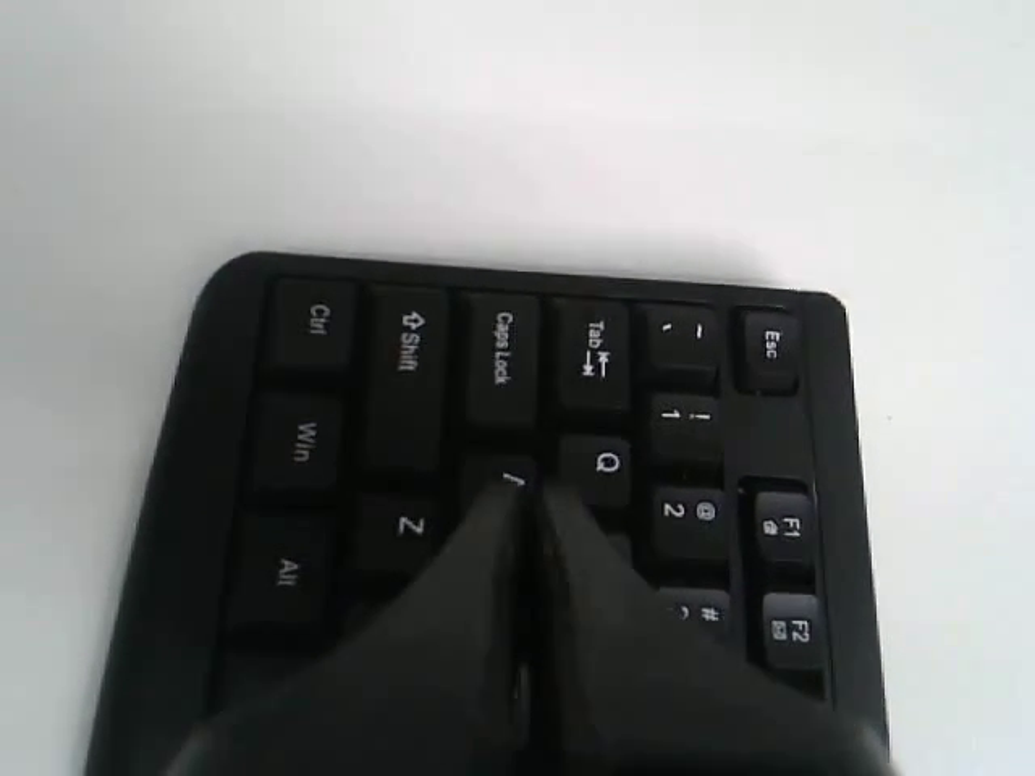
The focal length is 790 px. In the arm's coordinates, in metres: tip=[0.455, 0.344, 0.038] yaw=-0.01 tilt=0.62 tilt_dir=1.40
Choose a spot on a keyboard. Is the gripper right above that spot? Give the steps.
Keyboard: pixel (353, 395)
Going straight down, the gripper lands at: (490, 574)
Offset right in the image ≈ -0.030 m
Offset up in the image ≈ 0.034 m
Image right, in the arm's axes = (cos(yaw), sin(yaw)) = (cos(-0.01), sin(-0.01)) = (1.000, -0.010)
Image up, in the arm's axes = (-sin(yaw), cos(yaw)) = (0.010, 1.000)
Move = offset right · image right + offset up · image up = -0.030 · (1.000, -0.010) + 0.034 · (0.010, 1.000) = (-0.030, 0.034) m
New position = tip + move = (0.455, 0.344) + (-0.030, 0.034) = (0.425, 0.378) m
Length of the move = √((-0.030)² + 0.034²) = 0.045 m
Lined up (within 0.02 m)? 0.045 ≥ 0.02, so no
